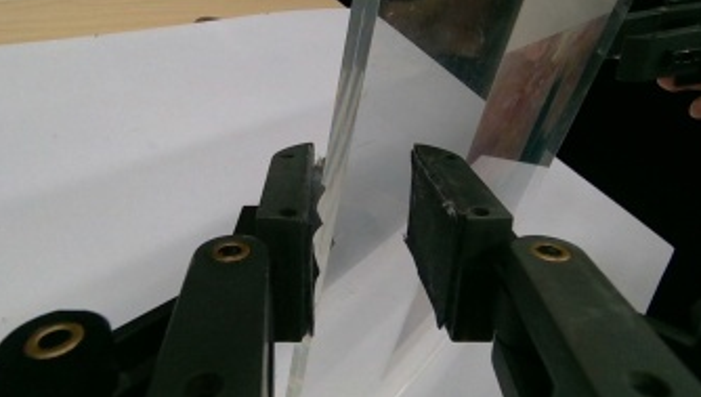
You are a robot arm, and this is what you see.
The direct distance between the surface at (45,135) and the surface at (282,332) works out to 30.9 cm.
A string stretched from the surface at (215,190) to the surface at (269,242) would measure 27.0 cm.
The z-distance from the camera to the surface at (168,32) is 43.7 cm.
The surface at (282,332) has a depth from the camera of 8.3 cm.
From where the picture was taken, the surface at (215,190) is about 33.5 cm away.
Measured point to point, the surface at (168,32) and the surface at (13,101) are 16.7 cm apart.
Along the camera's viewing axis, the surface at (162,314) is 6.8 cm out.
